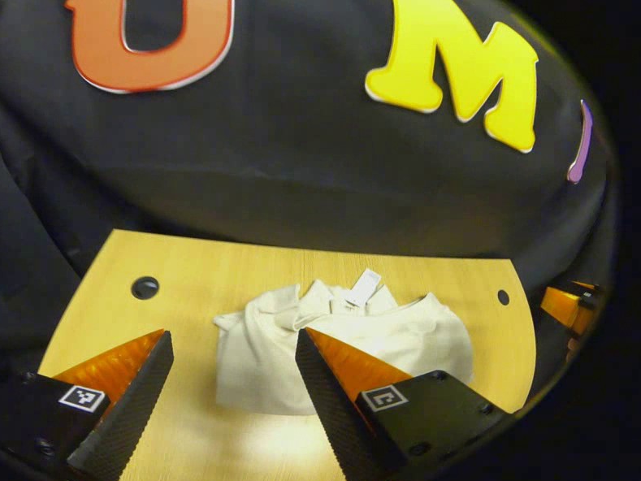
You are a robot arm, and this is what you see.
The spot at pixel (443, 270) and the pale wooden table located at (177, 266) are 49.7 centimeters apart.
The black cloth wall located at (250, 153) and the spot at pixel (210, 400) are 36.9 centimeters apart.
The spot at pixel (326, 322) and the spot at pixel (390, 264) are 18.8 centimeters apart.
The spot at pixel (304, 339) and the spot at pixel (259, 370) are 18.4 centimeters apart.
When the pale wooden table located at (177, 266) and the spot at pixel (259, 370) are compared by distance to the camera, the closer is the spot at pixel (259, 370).
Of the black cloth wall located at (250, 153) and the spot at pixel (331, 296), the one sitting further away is the spot at pixel (331, 296).
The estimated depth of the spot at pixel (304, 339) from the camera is 14.3 centimeters.
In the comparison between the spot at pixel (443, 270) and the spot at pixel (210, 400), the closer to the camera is the spot at pixel (210, 400).
